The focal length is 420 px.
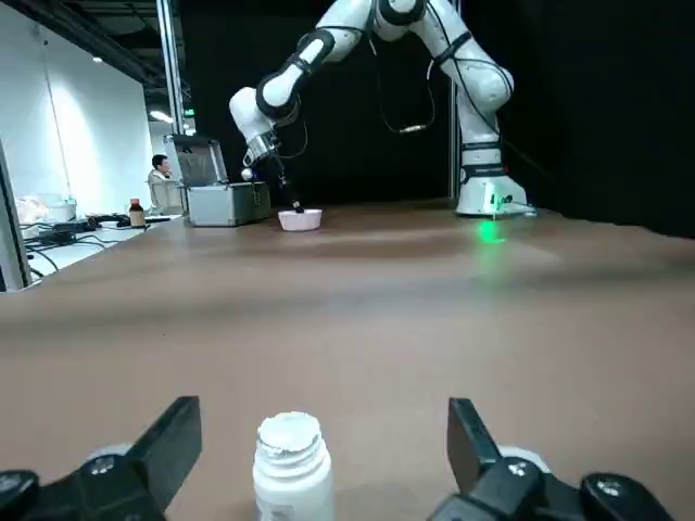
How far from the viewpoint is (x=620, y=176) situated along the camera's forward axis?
94.8 cm

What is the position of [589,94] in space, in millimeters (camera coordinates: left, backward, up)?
(-581, -1012, 416)

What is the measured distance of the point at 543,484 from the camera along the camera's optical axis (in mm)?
90

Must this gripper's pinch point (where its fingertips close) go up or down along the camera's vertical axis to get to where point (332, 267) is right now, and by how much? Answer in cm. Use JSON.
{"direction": "up", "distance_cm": 4.9}

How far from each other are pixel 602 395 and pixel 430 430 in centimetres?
12.8

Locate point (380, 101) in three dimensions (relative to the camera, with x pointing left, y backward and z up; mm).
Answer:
(-130, -1757, 690)

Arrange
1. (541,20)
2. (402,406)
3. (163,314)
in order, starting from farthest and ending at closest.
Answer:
(541,20) > (163,314) > (402,406)

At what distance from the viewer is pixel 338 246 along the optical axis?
86.3cm

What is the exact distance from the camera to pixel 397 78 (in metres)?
1.744

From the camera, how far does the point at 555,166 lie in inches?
46.29

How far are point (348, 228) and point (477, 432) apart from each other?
101.1 centimetres

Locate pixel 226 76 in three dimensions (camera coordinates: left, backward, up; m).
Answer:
(0.494, -1.682, 0.764)

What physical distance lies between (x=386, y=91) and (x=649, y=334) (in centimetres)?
158.5

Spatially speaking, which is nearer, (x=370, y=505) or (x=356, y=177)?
(x=370, y=505)

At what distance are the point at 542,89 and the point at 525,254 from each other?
718mm

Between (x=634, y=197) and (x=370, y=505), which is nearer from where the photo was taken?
(x=370, y=505)

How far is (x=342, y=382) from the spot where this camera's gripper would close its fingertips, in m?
0.174

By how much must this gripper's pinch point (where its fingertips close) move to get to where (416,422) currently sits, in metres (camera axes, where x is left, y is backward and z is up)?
(-0.051, -0.115, -0.050)

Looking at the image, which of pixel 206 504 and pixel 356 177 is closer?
pixel 206 504

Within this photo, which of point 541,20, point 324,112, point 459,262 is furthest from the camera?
point 324,112

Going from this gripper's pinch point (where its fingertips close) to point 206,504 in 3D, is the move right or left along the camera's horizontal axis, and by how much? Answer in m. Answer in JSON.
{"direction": "left", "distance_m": 0.064}

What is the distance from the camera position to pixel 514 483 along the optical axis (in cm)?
9.0

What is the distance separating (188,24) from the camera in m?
1.620

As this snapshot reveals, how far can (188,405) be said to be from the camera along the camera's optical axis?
13.0cm

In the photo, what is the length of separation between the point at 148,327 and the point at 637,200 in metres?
0.981

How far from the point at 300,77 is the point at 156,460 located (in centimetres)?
129.9

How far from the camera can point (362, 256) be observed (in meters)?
0.759
